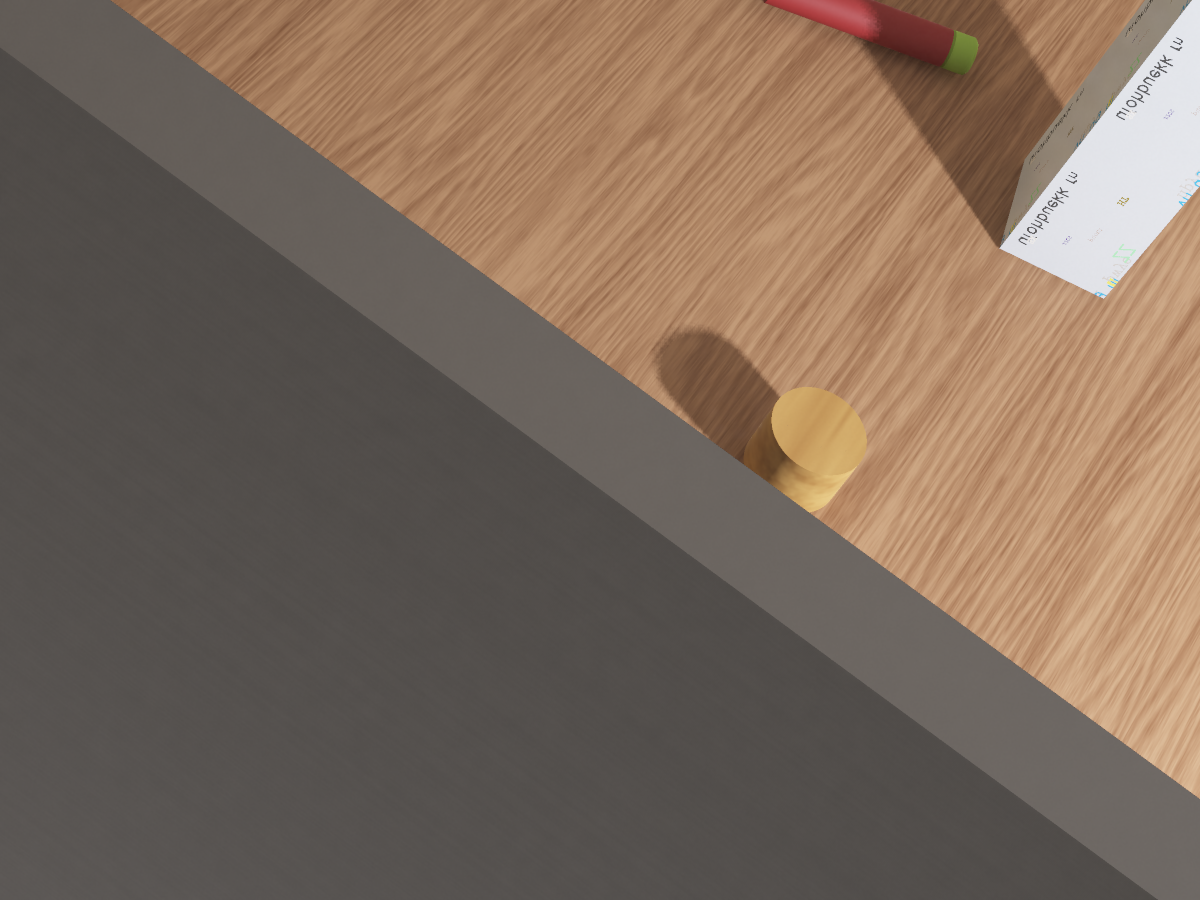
Prompt: What's the distance to the cylinder seen at (807, 446) from the camera position? In inches, please. Roughly is fine.
Response: 33 inches.

Prompt: Kindly provide the distance between pixel (81, 94) and the cylinder seen at (807, 446). In inches, please. Roughly is fine.
Response: 18 inches.

Prompt: What's the z-distance of pixel (1188, 861) from the camera? In inches, please. Roughly is fine.
Response: 16 inches.

